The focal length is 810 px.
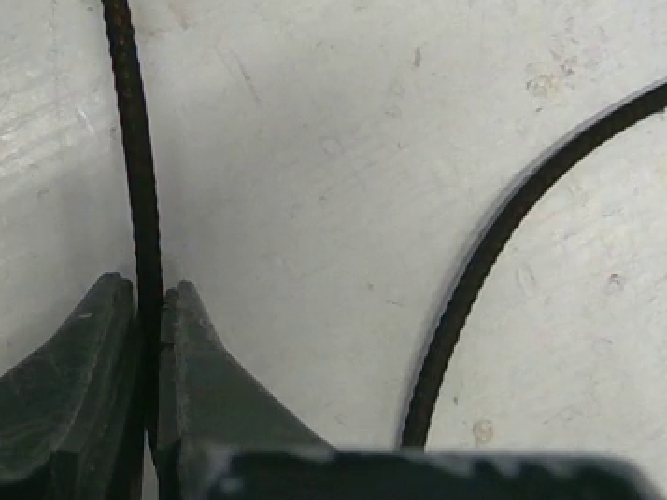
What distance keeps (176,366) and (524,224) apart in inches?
3.99

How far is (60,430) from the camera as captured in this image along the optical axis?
0.08 meters

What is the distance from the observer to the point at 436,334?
0.17 m

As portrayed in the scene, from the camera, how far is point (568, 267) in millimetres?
182

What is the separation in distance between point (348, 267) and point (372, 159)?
0.02m

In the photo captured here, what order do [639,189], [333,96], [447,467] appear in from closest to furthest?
[447,467] < [333,96] < [639,189]

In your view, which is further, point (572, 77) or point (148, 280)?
point (572, 77)

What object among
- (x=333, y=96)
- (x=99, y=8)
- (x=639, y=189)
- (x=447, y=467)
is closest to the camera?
(x=447, y=467)

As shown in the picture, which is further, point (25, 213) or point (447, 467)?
point (25, 213)

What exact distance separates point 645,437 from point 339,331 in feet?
0.24

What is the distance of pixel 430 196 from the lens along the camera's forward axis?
17.0 cm

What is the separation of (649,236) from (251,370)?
0.09 metres

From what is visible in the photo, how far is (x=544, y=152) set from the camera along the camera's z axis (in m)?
0.18

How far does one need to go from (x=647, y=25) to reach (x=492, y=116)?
43 millimetres

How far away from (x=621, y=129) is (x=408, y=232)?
2.09 inches

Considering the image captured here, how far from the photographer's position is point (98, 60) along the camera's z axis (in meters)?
0.14

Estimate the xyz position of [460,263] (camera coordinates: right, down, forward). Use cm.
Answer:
(2.5, 0.3, 17.3)

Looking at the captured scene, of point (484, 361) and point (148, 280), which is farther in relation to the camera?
point (484, 361)

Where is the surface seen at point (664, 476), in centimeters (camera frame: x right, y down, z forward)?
(6.9, 4.8, 19.2)

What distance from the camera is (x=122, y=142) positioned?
0.15m

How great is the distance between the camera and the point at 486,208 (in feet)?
0.57

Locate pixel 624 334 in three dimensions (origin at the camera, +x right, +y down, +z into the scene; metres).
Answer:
(0.061, 0.018, 0.188)

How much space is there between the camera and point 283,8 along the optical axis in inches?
6.21
